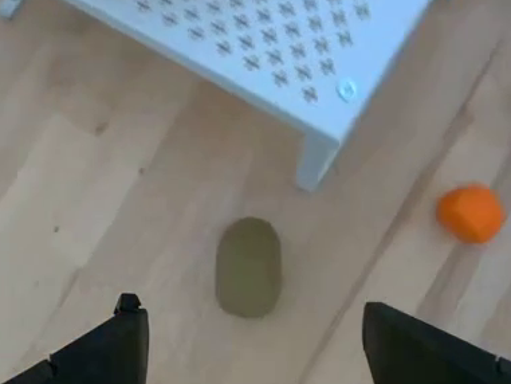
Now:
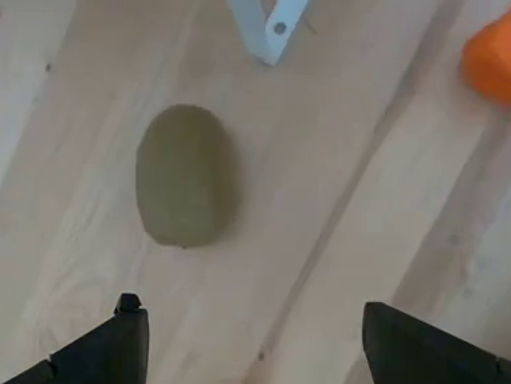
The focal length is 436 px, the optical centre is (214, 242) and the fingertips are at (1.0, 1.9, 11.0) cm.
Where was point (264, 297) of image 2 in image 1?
[294, 357]
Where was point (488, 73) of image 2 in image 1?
[454, 221]
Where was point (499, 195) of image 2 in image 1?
[458, 297]
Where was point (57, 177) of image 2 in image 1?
[139, 254]
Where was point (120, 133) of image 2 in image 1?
[195, 228]
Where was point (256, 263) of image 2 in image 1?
[291, 332]
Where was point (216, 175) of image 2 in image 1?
[271, 268]
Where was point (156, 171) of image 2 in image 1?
[228, 262]
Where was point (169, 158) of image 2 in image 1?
[241, 252]
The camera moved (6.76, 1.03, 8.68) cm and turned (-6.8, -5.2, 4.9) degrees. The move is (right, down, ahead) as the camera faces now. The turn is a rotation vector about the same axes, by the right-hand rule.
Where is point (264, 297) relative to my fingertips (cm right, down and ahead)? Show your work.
Match in image 1: (294, 357)
Lens distortion: small
Without the rotation = (294, 357) rotated by (6.8, 5.2, -4.9) degrees = (341, 296)
Disparity in x = 341 − 264 = 77 px
Pixels from centre = 341 − 214 = 127 px
Depth = (focal length × move right − pixels from centre × move ahead) / disparity = (436 × 6.76 − 127 × 8.68) / 77 = (2947.36 − 1102.36) / 77 = 1845 / 77 = 24.0 cm
Right of the camera = (x − centre x) × depth / focal length = (264 − 214) × 24.0 / 436 = 2.8 cm
Down from the camera = (y − centre y) × depth / focal length = (297 − 242) × 24.0 / 436 = 3.0 cm
From the fingertips = (right, down, depth) − fingertips = (2.8, 3.0, 24.0) − (1.0, 1.9, 11.0) = (1.8, 1.1, 13.0) cm
Between the fingers? no
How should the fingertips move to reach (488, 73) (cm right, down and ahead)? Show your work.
Match in image 1: (454, 221)
Lens distortion: small
Without the rotation = (454, 221) rotated by (6.8, 5.2, -4.9) degrees = (508, 142)
Disparity in y = 142 − 73 = 69 px
Pixels from centre = 142 − 242 = -100 px
Depth = (focal length × move down − pixels from centre × move ahead) / disparity = (436 × 1.03 − (-100) × 8.68) / 69 = (449.08 − (-868)) / 69 = 1317.08 / 69 = 19.1 cm
Right of the camera ≈ 12.2 cm
Down from the camera ≈ -7.5 cm
From the fingertips = (right, down, depth) − fingertips = (12.2, -7.5, 19.1) − (1.0, 1.9, 11.0) = (11.2, -9.4, 8.1) cm
Between the fingers? no
